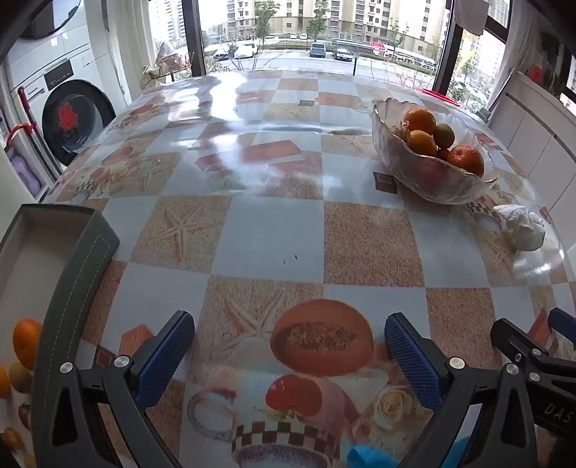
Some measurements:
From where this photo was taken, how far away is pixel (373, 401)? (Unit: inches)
3.2 inches

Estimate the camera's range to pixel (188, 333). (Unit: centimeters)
9.2 centimeters

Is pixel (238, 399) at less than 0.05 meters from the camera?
Nope

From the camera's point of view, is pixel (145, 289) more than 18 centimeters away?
Nope

